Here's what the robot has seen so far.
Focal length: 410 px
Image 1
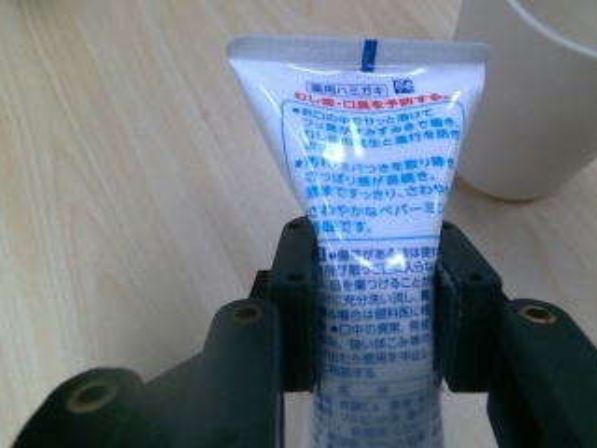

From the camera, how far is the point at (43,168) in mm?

roughly 227mm

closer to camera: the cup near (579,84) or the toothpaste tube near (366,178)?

the toothpaste tube

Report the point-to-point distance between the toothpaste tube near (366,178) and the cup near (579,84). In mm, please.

roughly 80mm

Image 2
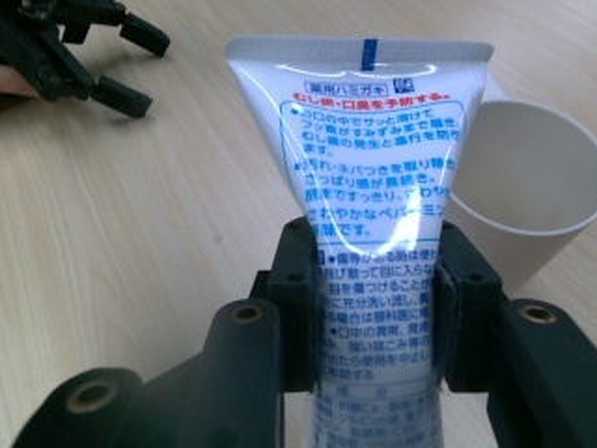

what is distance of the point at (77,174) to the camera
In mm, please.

roughly 326mm

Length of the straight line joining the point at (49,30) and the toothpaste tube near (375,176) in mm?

roughly 331mm

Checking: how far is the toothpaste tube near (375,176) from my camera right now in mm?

roughly 86mm

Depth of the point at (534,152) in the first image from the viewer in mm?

roughly 150mm

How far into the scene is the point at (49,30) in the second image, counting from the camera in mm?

roughly 314mm

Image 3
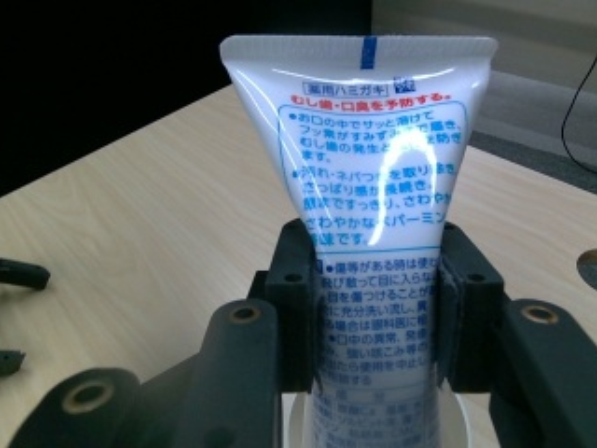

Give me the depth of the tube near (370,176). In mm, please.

roughly 86mm

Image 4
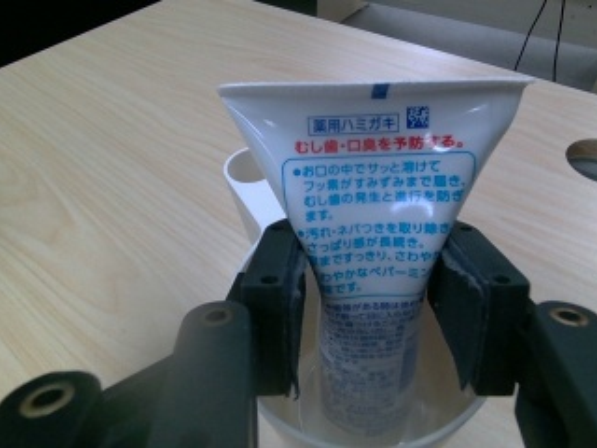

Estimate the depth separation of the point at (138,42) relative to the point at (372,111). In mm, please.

roughly 396mm

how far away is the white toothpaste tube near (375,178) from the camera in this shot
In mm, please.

roughly 82mm

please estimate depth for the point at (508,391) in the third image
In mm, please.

roughly 67mm

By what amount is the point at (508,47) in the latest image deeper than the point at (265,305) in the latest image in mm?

roughly 1162mm

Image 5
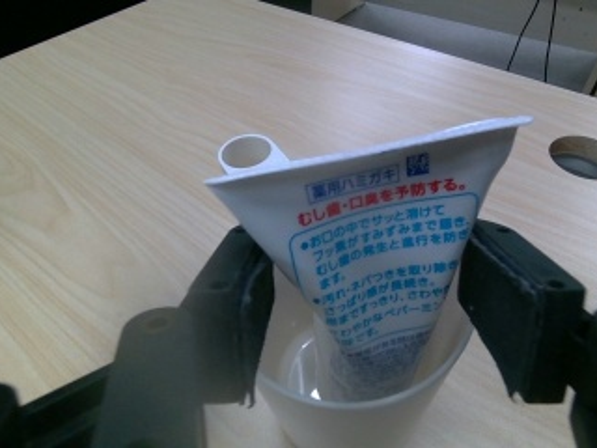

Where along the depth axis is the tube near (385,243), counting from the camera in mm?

roughly 87mm

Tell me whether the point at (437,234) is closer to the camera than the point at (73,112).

yes

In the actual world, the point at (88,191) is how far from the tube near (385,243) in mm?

roughly 281mm

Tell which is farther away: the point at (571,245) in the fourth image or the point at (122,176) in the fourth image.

the point at (122,176) in the fourth image

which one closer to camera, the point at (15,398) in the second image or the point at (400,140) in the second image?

the point at (400,140) in the second image

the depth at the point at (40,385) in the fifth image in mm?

roughly 213mm

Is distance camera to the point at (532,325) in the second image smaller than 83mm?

yes

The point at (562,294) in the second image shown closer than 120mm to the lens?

no

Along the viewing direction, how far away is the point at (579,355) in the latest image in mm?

roughly 63mm

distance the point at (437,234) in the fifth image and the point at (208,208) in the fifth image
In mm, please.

roughly 227mm

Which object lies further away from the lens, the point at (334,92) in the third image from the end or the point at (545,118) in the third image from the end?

the point at (545,118) in the third image from the end

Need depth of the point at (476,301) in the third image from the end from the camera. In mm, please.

roughly 73mm

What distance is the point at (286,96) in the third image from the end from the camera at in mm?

roughly 89mm

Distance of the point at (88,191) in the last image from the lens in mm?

roughly 308mm

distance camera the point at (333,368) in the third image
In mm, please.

roughly 88mm

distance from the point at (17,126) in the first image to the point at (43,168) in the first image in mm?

roughly 37mm

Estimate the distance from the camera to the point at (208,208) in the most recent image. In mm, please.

roughly 283mm

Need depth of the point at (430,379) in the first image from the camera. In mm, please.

roughly 83mm

